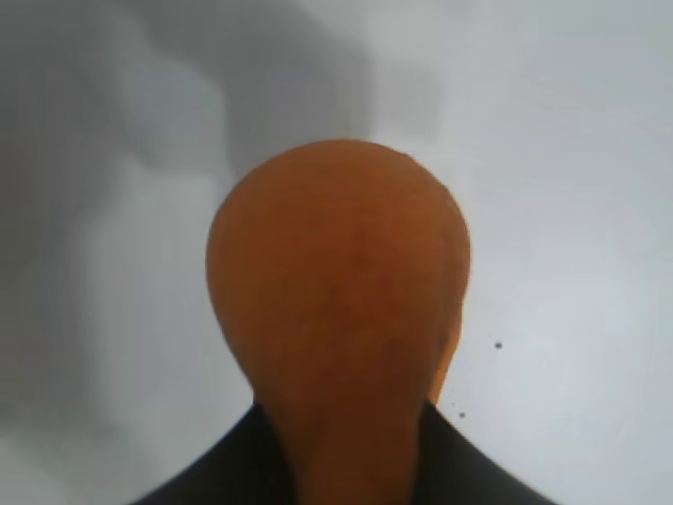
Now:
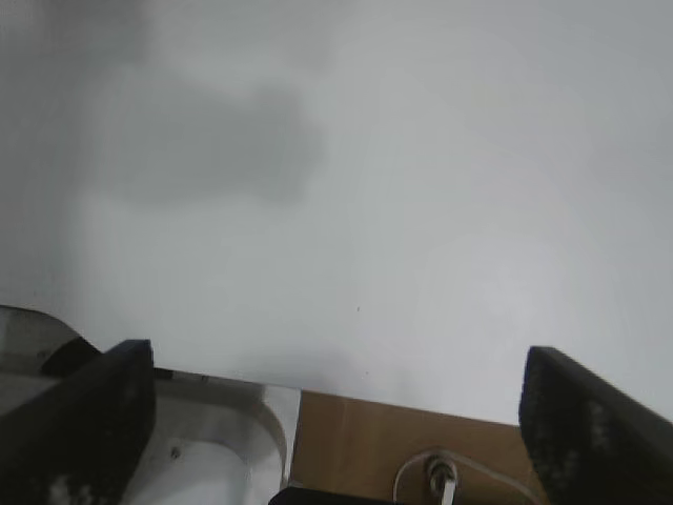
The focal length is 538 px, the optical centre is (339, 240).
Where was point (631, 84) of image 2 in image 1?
out of view
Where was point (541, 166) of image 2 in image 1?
out of view
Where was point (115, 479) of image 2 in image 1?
on the gripper
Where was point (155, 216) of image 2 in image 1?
out of view
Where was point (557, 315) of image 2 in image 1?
out of view
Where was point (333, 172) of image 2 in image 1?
out of view
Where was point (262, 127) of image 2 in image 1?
out of view
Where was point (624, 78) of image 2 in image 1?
out of view
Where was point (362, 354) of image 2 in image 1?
out of view
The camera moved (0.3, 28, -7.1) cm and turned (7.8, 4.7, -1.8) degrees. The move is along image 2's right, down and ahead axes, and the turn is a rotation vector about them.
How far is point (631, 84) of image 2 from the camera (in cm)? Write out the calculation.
In image 1: out of view, so can't triangulate
Depth: about 29.1 cm
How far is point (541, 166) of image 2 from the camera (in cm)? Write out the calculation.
In image 1: out of view, so can't triangulate
Depth: about 29.7 cm
